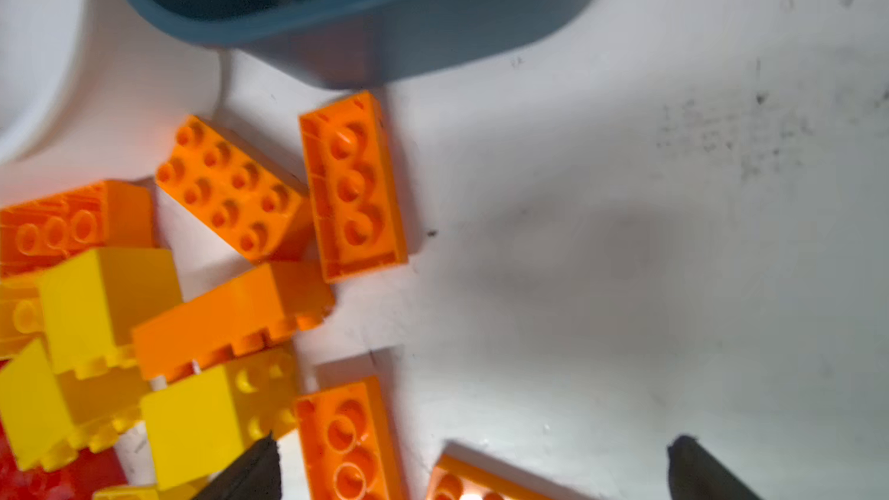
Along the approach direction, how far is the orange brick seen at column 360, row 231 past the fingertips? Estimated 7.7 cm.
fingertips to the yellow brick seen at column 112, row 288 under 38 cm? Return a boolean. True
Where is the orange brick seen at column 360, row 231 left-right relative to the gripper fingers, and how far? Approximately 4.6 cm left.
